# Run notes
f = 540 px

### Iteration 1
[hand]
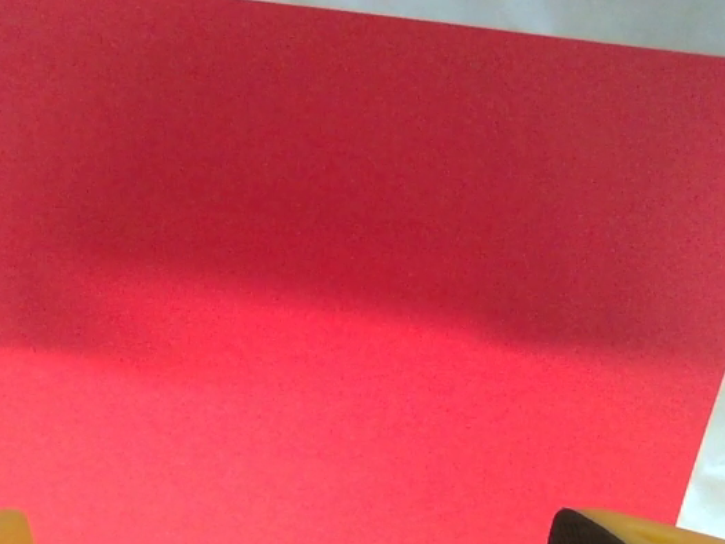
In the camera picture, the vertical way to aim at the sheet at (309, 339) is up.

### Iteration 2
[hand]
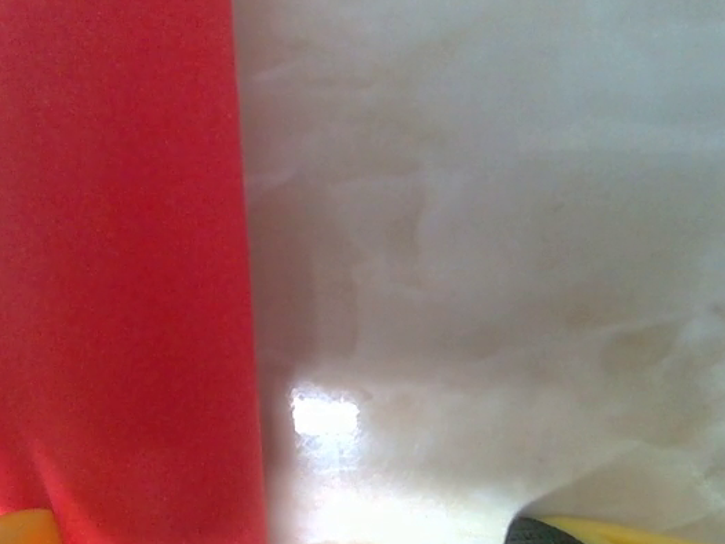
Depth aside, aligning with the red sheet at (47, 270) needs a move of 1 in left and 2 in up.

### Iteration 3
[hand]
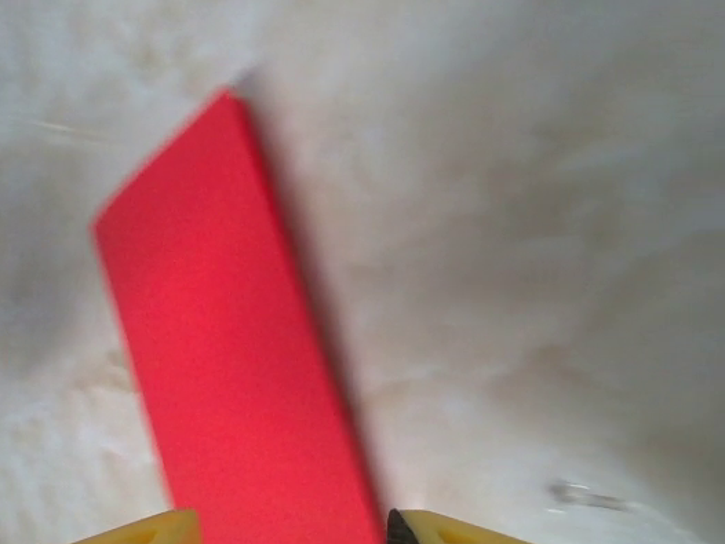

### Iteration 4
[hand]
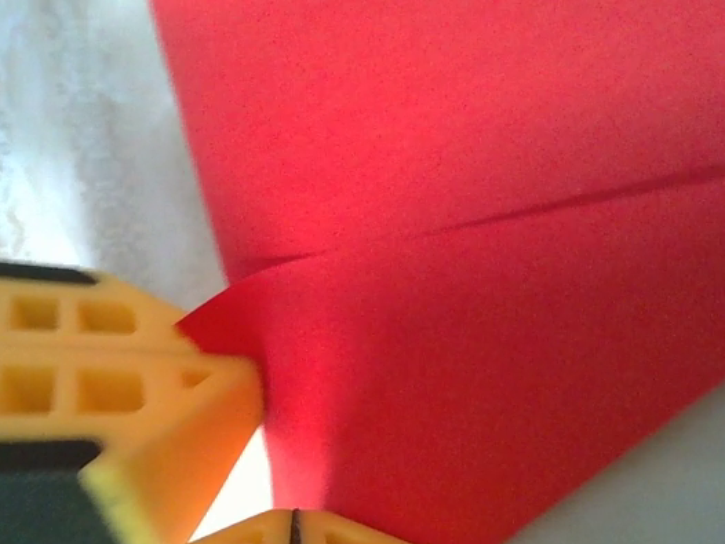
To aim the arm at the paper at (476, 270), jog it 1 in right and 2 in up.

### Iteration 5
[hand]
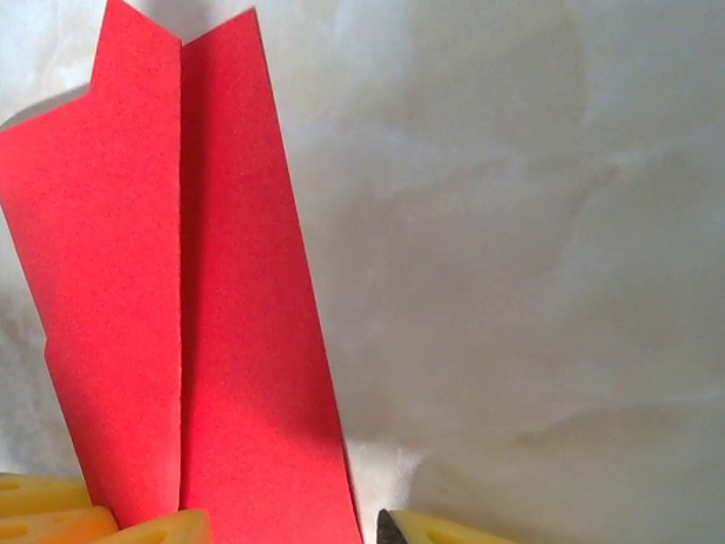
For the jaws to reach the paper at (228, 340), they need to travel 1 in left, 1 in up and 1 in forward.

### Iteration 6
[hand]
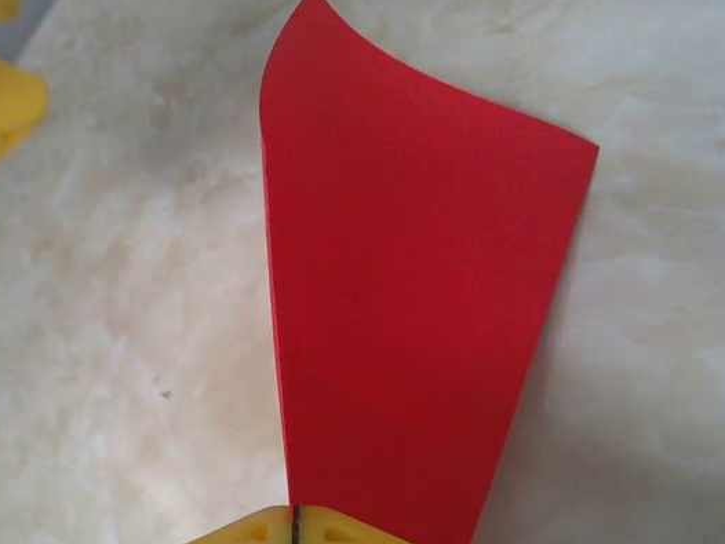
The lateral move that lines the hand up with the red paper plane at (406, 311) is 1 in right.
